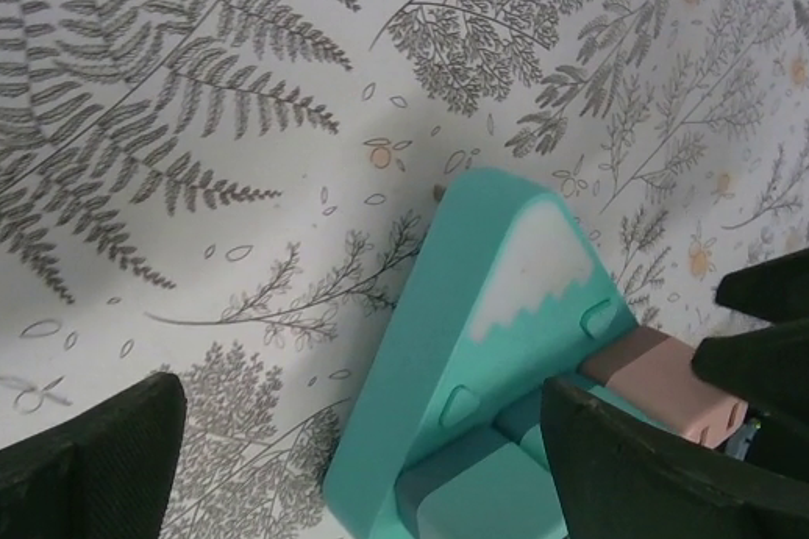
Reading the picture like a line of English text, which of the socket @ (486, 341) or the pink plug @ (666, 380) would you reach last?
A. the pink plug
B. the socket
A
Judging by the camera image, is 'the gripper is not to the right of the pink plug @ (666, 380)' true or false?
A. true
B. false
A
